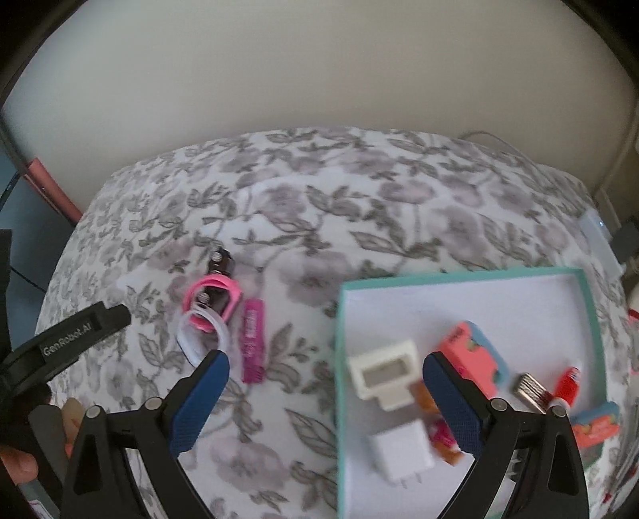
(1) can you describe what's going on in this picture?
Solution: a black gripper with blue pads is held over a flowery cloth. a white tray with a teal rim holds white plastic items, a red and white bottle and some colorful pieces. to the left of the tray are a pink tube, a small dark bottle and pink and white loops.
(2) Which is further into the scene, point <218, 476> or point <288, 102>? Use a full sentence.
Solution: Of point <218, 476> and point <288, 102>, the one with the larger depth is point <288, 102>.
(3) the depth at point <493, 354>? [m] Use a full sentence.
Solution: The estimated depth of point <493, 354> from the camera is 0.165 m.
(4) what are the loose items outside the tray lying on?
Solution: a fabric-covered surface
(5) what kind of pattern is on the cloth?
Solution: it has grey flowers and leaves printed on a white background.
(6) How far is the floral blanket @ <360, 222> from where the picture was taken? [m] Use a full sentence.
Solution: Looking through the camera, the floral blanket @ <360, 222> is about 0.262 m away.
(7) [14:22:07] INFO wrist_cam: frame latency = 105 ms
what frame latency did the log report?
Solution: 105 ms
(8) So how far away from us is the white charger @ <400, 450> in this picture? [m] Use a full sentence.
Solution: Seen from the camera, the white charger @ <400, 450> lies at a depth of 0.138 m.
